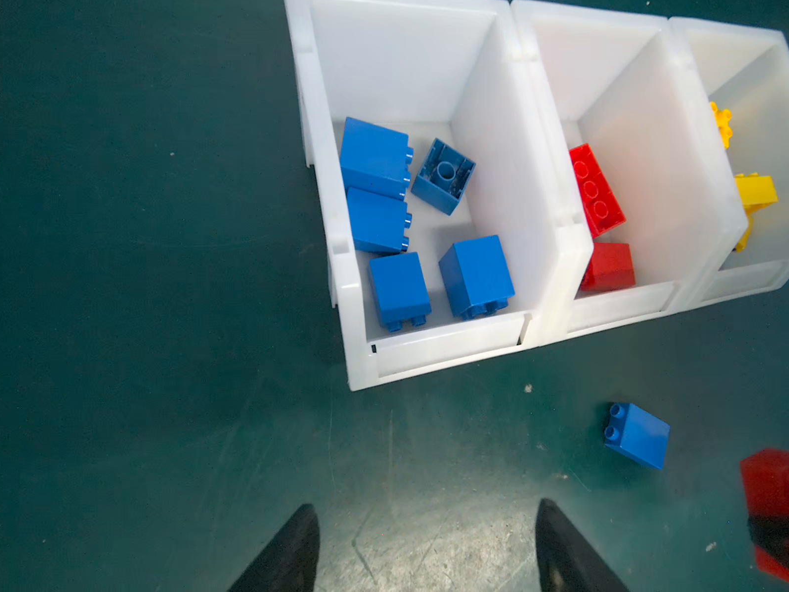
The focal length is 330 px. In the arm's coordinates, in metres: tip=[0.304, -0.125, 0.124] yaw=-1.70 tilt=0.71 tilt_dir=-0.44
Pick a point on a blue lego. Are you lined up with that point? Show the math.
Blue lego: pixel (635, 433)
Going straight down, the gripper lands at: (374, 441)
Gap right in the image ~ 0.184 m
Gap up in the image ~ -0.001 m
Image right, in the arm's axes = (cos(yaw), sin(yaw)) = (cos(-1.70), sin(-1.70)) = (-0.129, -0.992)
Image up, in the arm's axes = (-sin(yaw), cos(yaw)) = (0.992, -0.129)
Move = gap right * image right + gap up * image up = 0.184 * (-0.129, -0.992) + (-0.001) * (0.992, -0.129) = (-0.025, -0.182) m
New position = tip + move = (0.304, -0.125) + (-0.025, -0.182) = (0.279, -0.307) m
Length of the move = sqrt((-0.025)**2 + (-0.182)**2) = 0.184 m
Lined up (within 0.02 m)? 0.184 >= 0.02, so no
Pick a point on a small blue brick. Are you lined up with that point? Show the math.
Small blue brick: pixel (446, 171)
Going straight down, the gripper lands at: (374, 441)
Gap right in the image ~ 0.044 m
Gap up in the image ~ 0.167 m
Image right, in the arm's axes = (cos(yaw), sin(yaw)) = (cos(-1.70), sin(-1.70)) = (-0.129, -0.992)
Image up, in the arm's axes = (-sin(yaw), cos(yaw)) = (0.992, -0.129)
Move = gap right * image right + gap up * image up = 0.044 * (-0.129, -0.992) + 0.167 * (0.992, -0.129) = (0.160, -0.065) m
New position = tip + move = (0.304, -0.125) + (0.160, -0.065) = (0.464, -0.190) m
Length of the move = sqrt(0.160**2 + (-0.065)**2) = 0.173 m
Lined up (within 0.02 m)? 0.173 >= 0.02, so no
